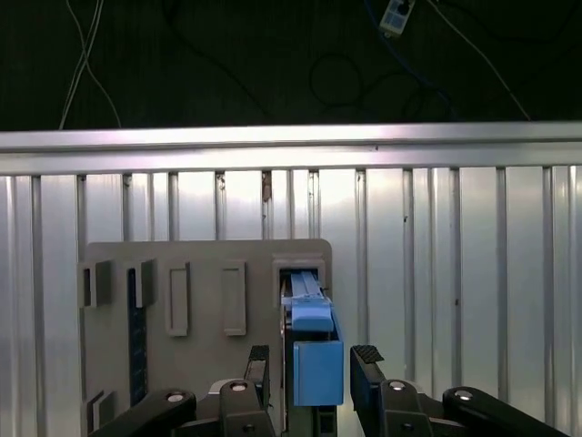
1. What's the depth of the disk at (314,315) in this frame?
Around 5.7 in.
2. How do pixel (493,208) and pixel (72,44) compare, which is closer to the camera?
Pixel (493,208).
3. If I'm looking through this camera, how far away is pixel (474,226)?
Around 12.1 in.
